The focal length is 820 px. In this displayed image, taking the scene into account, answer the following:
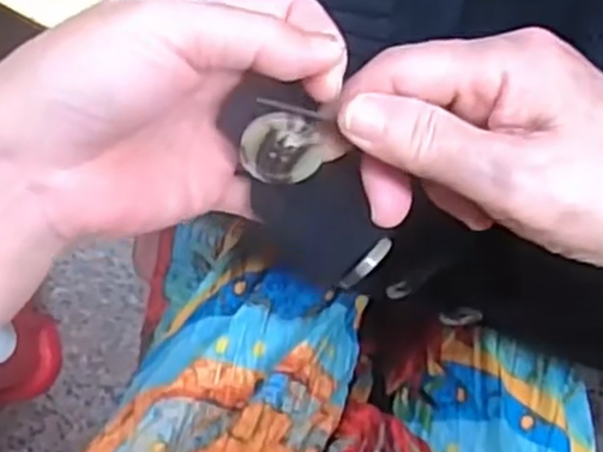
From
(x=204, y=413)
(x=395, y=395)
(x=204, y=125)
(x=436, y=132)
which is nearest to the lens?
(x=436, y=132)

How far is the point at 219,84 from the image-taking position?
0.259m

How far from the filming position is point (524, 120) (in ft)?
0.766

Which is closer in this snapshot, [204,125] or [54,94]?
[54,94]

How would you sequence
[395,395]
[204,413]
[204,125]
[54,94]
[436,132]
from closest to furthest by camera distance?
[54,94] < [436,132] < [204,125] < [204,413] < [395,395]

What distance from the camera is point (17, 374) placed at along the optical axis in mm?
988

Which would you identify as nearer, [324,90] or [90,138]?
[90,138]

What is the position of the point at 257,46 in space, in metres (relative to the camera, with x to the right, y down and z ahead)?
(-0.012, -0.051, 0.230)

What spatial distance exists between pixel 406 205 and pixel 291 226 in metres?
0.042

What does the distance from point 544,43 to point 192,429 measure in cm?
33.1

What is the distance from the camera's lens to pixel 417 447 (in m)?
0.548

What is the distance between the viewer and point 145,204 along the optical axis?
247mm

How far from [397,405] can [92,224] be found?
0.429 metres

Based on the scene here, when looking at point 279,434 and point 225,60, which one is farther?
point 279,434

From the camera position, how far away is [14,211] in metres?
0.225

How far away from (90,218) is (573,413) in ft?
1.394

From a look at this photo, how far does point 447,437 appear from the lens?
549 mm

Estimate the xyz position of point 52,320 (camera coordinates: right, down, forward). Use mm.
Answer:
(-311, 118, 1015)

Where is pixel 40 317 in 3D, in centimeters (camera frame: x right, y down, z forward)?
(-32.4, 11.3, 100.9)

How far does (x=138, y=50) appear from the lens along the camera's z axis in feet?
0.700

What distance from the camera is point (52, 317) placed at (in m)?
1.017

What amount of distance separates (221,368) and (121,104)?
12.32 inches

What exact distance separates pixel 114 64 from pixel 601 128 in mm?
131
